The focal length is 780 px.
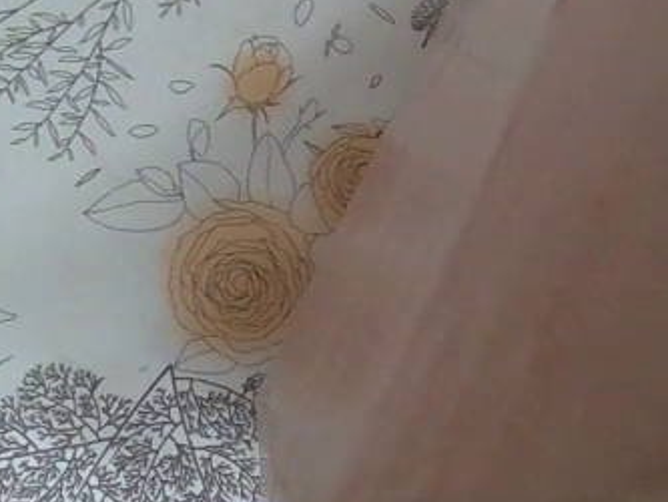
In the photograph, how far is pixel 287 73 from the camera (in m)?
0.213

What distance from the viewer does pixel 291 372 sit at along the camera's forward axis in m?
0.204

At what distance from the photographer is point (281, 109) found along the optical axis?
0.212 metres

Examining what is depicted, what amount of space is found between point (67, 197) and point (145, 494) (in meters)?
0.080

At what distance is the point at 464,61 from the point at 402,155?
31 millimetres

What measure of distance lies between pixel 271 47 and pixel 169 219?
5.5cm

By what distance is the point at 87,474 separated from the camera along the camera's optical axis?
0.196 meters

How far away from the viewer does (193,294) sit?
20.4cm

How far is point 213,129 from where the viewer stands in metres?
0.209

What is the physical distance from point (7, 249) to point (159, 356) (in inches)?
1.90

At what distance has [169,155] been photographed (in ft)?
0.676

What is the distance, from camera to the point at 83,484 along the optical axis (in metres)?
0.196

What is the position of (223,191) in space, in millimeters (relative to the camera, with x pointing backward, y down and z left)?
(-208, -16, 30)

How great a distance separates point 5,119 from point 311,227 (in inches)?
3.38

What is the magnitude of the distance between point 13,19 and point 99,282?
74 millimetres

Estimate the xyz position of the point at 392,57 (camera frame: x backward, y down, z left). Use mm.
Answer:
(-219, -53, -16)

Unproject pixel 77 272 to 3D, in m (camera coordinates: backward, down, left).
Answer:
(-0.200, 0.005, 0.067)

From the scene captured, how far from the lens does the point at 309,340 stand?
0.204m
